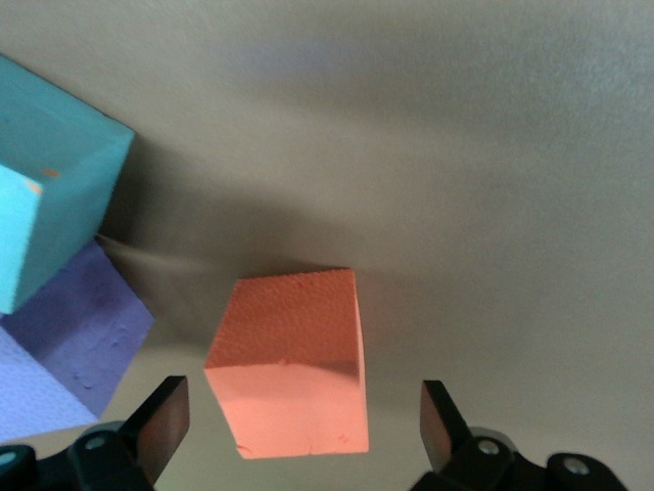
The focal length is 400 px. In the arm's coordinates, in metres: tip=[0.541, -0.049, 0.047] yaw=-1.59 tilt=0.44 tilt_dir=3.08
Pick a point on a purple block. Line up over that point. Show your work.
Purple block: pixel (80, 329)
Spot straight below the gripper: (305, 399)
Error right in the picture ≈ -0.097 m
Error up in the picture ≈ 0.023 m
Picture right, in the arm's axes = (cos(yaw), sin(yaw)) = (cos(-1.59), sin(-1.59)) = (-0.019, -1.000)
Picture up, in the arm's axes = (-sin(yaw), cos(yaw)) = (1.000, -0.019)
Move = error right × picture right + error up × picture up = -0.097 × (-0.019, -1.000) + 0.023 × (1.000, -0.019) = (0.025, 0.097) m
Goal = tip + move = (0.541, -0.049) + (0.025, 0.097) = (0.566, 0.048) m
Distance to move = √(0.025² + 0.097²) = 0.100 m
Lined up before moving (within 0.02 m)? 0.100 ≥ 0.02, so no
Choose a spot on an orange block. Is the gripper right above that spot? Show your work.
Orange block: pixel (284, 373)
Spot straight below the gripper: (305, 399)
Error right in the picture ≈ -0.006 m
Error up in the picture ≈ 0.019 m
Picture right, in the arm's axes = (cos(yaw), sin(yaw)) = (cos(-1.59), sin(-1.59)) = (-0.019, -1.000)
Picture up, in the arm's axes = (-sin(yaw), cos(yaw)) = (1.000, -0.019)
Move = error right × picture right + error up × picture up = -0.006 × (-0.019, -1.000) + 0.019 × (1.000, -0.019) = (0.019, 0.006) m
Goal = tip + move = (0.541, -0.049) + (0.019, 0.006) = (0.560, -0.043) m
Distance to move = √(0.019² + 0.006²) = 0.01992 m
Lined up (within 0.02 m)? 0.01992 < 0.02, so yes
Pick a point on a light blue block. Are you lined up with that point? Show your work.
Light blue block: pixel (62, 148)
Spot straight below the gripper: (305, 399)
Error right in the picture ≈ -0.077 m
Error up in the picture ≈ 0.101 m
Picture right, in the arm's axes = (cos(yaw), sin(yaw)) = (cos(-1.59), sin(-1.59)) = (-0.019, -1.000)
Picture up, in the arm's axes = (-sin(yaw), cos(yaw)) = (1.000, -0.019)
Move = error right × picture right + error up × picture up = -0.077 × (-0.019, -1.000) + 0.101 × (1.000, -0.019) = (0.102, 0.075) m
Goal = tip + move = (0.541, -0.049) + (0.102, 0.075) = (0.643, 0.026) m
Distance to move = √(0.102² + 0.075²) = 0.127 m
Lined up (within 0.02 m)? 0.127 ≥ 0.02, so no
